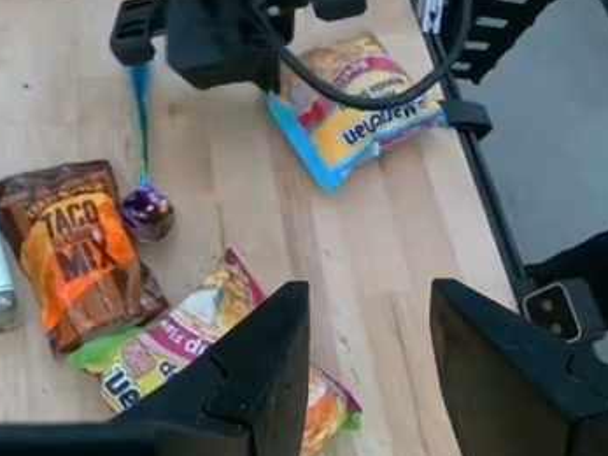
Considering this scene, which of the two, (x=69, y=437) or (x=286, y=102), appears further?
(x=286, y=102)

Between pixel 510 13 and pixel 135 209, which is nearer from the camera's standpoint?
pixel 135 209

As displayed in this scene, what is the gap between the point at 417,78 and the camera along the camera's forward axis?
53.8cm

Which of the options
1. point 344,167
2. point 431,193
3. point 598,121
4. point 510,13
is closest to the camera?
point 344,167

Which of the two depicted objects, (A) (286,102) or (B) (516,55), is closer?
(A) (286,102)

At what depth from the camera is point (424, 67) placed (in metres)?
0.547

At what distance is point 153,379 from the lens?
30.1cm

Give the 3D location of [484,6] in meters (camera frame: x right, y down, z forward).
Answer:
(0.226, -0.277, 0.690)

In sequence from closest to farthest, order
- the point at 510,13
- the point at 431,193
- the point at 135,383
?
the point at 135,383 → the point at 431,193 → the point at 510,13

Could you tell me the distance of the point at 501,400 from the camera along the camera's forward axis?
2.96 inches

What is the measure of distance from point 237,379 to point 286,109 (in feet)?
1.271

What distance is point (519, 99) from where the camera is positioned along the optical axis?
190.2cm

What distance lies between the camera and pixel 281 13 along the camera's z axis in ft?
1.205

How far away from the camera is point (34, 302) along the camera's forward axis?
0.344 meters

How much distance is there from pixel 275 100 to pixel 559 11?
219.9 cm

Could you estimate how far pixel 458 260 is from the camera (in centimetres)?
45.4

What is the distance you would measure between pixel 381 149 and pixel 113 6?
9.87 inches

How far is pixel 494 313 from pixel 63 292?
0.296 meters

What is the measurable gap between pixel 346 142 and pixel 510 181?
4.676ft

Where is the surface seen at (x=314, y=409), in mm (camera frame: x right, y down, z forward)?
(6, 104, 333)

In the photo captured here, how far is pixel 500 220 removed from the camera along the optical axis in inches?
19.12

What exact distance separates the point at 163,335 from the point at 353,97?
19.4 cm

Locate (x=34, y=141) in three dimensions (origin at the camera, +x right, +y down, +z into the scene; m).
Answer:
(-0.186, -0.060, 0.390)
